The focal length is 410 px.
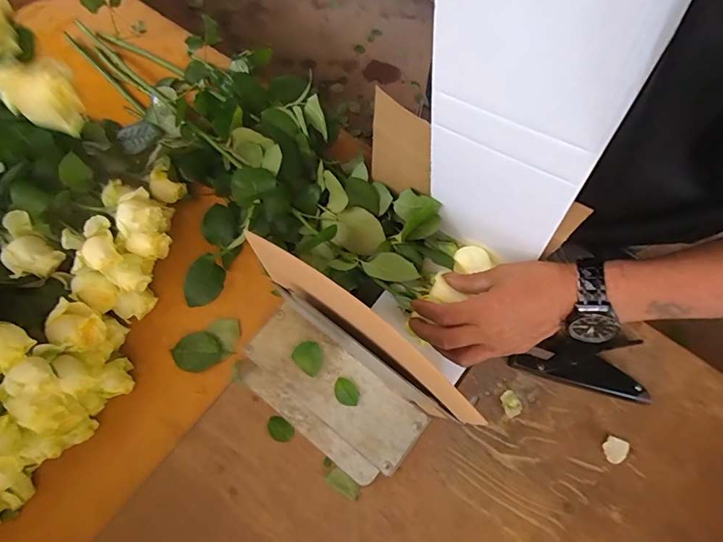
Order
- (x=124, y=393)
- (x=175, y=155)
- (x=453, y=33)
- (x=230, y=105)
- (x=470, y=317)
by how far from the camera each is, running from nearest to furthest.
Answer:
(x=453, y=33), (x=470, y=317), (x=124, y=393), (x=175, y=155), (x=230, y=105)

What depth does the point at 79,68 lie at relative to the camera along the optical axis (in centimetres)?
63.7

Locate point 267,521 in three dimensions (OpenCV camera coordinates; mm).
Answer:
(-106, 280, 457)

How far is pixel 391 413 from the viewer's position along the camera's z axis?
1.561 ft

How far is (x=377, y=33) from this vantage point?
5.139 feet

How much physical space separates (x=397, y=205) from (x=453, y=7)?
0.24 metres

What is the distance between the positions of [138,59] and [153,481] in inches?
24.57

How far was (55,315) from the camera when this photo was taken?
0.41 metres

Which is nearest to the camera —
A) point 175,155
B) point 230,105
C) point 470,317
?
point 470,317

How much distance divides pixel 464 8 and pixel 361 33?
152.4 centimetres

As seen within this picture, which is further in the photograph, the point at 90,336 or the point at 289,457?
the point at 289,457

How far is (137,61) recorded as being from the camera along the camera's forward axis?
25.37 inches

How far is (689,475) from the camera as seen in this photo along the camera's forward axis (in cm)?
48.8

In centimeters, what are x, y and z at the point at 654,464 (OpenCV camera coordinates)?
(32.6, 21.7, 48.7)

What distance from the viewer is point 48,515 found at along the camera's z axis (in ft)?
1.45

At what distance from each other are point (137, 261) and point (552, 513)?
1.797 ft

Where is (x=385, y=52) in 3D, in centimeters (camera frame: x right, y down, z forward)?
(8.7, -81.0, 154.9)

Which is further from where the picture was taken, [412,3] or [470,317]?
[412,3]

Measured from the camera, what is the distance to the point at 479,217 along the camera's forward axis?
415 millimetres

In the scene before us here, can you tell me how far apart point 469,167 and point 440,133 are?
4.0 centimetres

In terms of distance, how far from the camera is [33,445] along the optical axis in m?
0.39

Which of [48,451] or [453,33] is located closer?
[453,33]

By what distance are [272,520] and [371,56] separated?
154.1cm
